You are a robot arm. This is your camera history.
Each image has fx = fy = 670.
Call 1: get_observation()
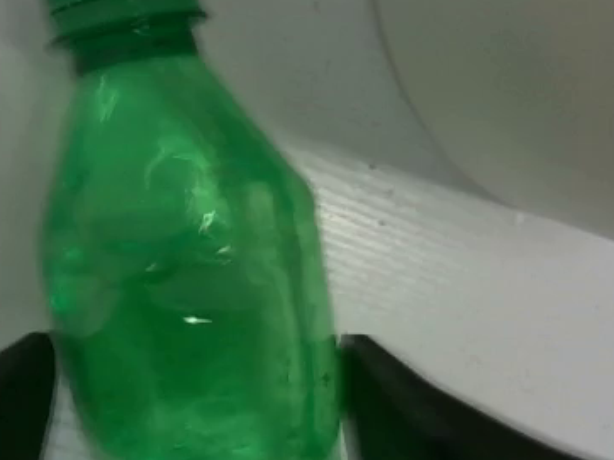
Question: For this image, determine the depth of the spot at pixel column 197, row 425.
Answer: 12.7 cm.

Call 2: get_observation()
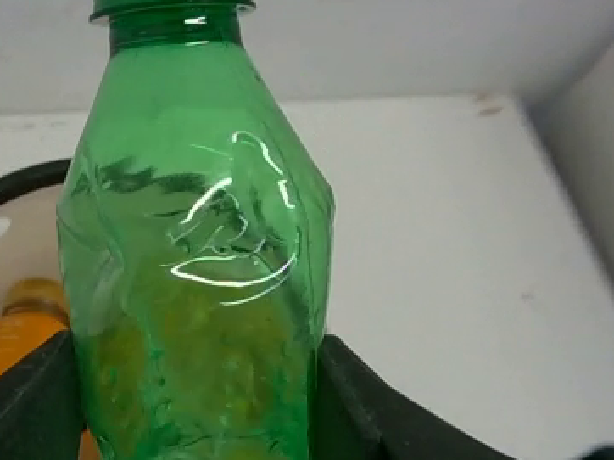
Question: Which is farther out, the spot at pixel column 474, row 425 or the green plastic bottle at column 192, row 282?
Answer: The spot at pixel column 474, row 425.

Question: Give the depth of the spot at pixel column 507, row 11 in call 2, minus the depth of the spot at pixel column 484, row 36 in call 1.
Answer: 54.7 cm.

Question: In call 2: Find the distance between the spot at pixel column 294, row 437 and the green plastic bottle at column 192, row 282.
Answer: 3.7 cm.

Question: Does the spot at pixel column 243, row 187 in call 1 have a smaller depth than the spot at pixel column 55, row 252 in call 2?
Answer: Yes.

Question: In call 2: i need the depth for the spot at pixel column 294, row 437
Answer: 12.7 cm.

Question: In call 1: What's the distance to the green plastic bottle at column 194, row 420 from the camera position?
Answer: 12.7 cm.

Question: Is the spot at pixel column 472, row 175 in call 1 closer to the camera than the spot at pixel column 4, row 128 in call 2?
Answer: Yes.

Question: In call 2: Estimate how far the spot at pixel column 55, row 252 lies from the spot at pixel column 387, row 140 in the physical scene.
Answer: 47.4 cm.

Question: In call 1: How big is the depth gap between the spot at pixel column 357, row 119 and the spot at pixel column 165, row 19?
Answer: 5.9 cm.

